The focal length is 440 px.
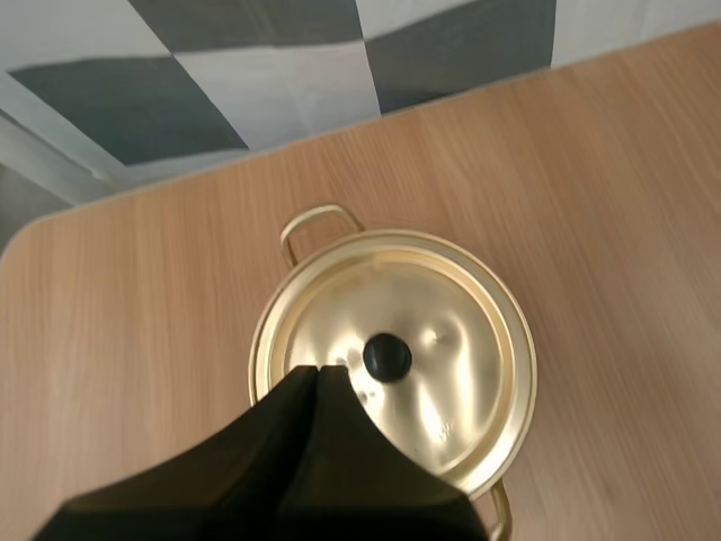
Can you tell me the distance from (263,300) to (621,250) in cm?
28.4

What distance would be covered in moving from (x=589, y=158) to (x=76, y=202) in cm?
55.0

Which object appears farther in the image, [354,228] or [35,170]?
[35,170]

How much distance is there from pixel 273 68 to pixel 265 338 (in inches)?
9.07

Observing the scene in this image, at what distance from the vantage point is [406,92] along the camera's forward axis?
1.290 feet

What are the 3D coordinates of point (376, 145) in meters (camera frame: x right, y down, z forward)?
(0.007, -0.111, 0.394)

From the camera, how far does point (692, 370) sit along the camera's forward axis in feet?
0.967

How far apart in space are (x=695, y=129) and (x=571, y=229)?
0.437ft

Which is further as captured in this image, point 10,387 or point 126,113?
point 126,113

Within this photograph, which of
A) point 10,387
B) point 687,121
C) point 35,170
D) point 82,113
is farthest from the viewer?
point 35,170

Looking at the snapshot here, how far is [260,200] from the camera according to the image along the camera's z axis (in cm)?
39.7

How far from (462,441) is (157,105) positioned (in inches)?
15.80

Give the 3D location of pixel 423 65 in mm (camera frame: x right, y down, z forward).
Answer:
(46, -173, 370)

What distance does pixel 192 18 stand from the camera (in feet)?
1.054

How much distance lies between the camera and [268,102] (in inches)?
16.17

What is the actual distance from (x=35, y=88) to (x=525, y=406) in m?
0.486

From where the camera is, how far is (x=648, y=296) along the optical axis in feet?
1.032

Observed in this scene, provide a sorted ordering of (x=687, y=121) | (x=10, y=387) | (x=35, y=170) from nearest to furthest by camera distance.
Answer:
(x=687, y=121) < (x=10, y=387) < (x=35, y=170)

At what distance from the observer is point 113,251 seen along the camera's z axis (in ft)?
1.334

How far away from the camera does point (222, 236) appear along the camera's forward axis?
1.285 feet

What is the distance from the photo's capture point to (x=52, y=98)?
40.8 centimetres

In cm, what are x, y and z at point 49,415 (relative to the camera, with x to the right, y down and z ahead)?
(-27.0, 12.3, 36.6)
